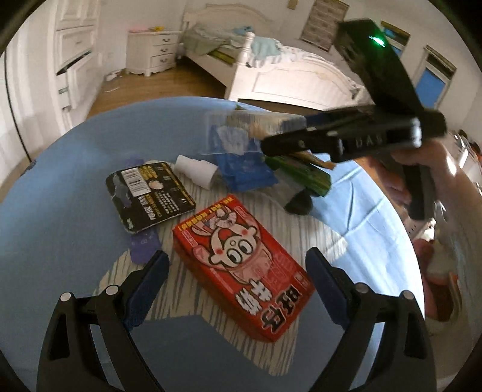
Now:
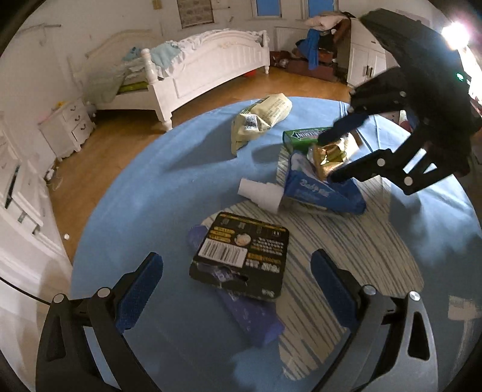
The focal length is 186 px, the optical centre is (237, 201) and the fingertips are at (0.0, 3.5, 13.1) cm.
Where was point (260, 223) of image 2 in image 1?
[181, 187]
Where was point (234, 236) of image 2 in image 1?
[153, 179]
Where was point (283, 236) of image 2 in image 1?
[186, 206]
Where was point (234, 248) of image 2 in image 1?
[144, 184]
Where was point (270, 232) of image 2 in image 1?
[180, 196]
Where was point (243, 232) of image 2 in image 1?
[161, 182]
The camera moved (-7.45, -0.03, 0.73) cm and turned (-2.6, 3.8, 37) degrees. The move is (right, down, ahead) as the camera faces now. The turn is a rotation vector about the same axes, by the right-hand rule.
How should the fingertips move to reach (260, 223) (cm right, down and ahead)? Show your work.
Match in image 1: (181, 187)
Lens distortion: small
Without the rotation = (181, 187) rotated by (2.6, -3.8, -37) degrees = (168, 220)
Disparity in x = 168 - 260 = -92 px
Pixels from centre = 168 - 237 = -69 px
Depth = (focal length · move right - pixels from centre · move ahead) / disparity = (186 · (-7.45) - (-69) · 0.73) / (-92) = (-1385.7 - (-50.37)) / (-92) = -1335.33 / (-92) = 14.5 cm
Right of the camera = (x - centre x) · depth / focal length = (260 - 237) · 14.5 / 186 = 1.8 cm
Down from the camera = (y - centre y) · depth / focal length = (223 - 201) · 14.5 / 186 = 1.7 cm
Offset = (right, down, depth) - fingertips = (1.8, 1.7, 14.5) - (0.0, 3.5, 13.1) = (1.8, -1.8, 1.4) cm
Between the fingers? no
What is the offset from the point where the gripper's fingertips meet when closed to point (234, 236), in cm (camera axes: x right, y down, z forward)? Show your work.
Match in image 1: (153, 179)
Lens distortion: too large to triangulate
Estimated depth ≈ 12.8 cm
Right of the camera = (x - centre x) · depth / focal length = (234 - 237) · 12.8 / 186 = -0.2 cm
Down from the camera = (y - centre y) · depth / focal length = (236 - 201) · 12.8 / 186 = 2.4 cm
Offset = (right, down, depth) - fingertips = (-0.2, 2.4, 12.8) - (0.0, 3.5, 13.1) = (-0.2, -1.1, -0.3) cm
Between the fingers? maybe
